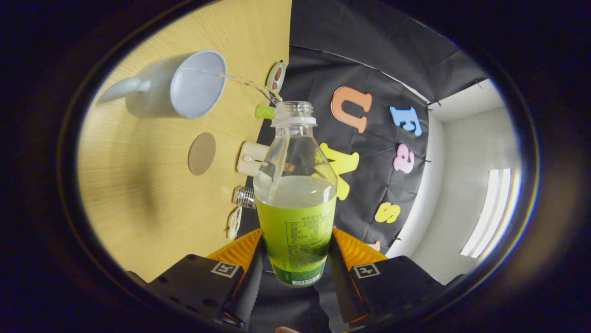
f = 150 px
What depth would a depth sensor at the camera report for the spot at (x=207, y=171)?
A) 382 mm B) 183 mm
A) 382 mm
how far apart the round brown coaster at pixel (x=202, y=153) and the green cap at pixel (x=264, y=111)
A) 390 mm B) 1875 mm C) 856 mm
A) 390 mm
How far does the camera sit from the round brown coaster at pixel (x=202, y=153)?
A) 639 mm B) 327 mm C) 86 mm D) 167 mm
B) 327 mm
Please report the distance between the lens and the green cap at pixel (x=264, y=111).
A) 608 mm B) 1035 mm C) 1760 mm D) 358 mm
A) 608 mm
